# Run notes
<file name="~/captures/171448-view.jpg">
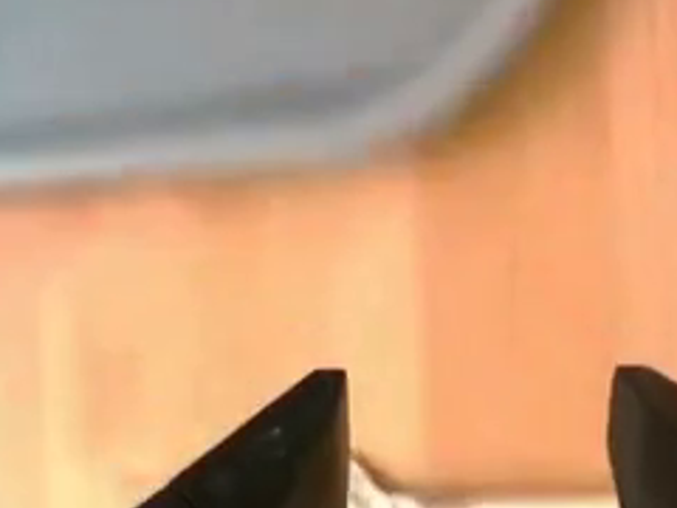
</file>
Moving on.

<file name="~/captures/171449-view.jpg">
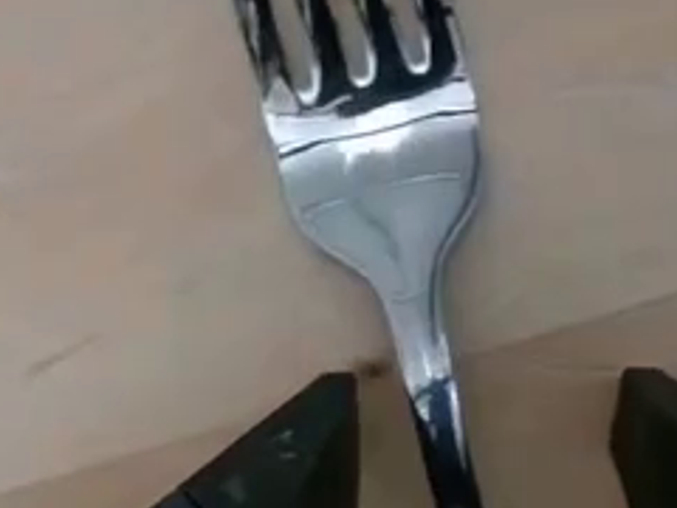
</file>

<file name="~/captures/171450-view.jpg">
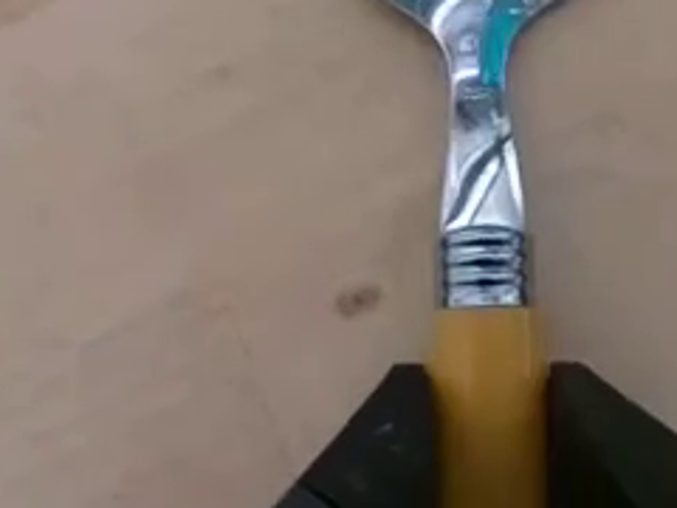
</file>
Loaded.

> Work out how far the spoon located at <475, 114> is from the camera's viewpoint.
10.5 cm
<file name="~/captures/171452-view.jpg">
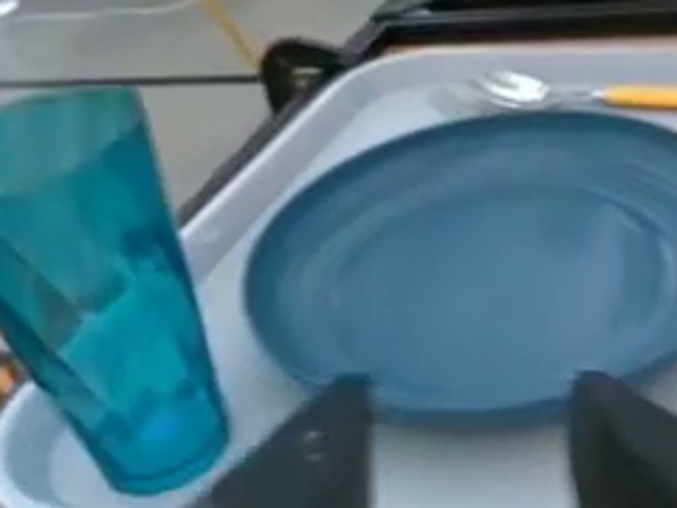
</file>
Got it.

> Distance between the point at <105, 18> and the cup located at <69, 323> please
401.7 cm
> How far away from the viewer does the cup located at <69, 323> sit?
35.1 cm
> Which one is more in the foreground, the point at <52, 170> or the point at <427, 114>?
the point at <52, 170>
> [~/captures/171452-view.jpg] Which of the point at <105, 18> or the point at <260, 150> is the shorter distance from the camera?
the point at <260, 150>
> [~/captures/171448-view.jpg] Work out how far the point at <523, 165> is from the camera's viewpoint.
19.9 cm
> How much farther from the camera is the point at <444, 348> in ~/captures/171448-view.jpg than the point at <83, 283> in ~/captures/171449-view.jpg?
9.8 cm
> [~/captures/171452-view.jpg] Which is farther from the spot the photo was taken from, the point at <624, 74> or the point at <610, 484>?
the point at <624, 74>
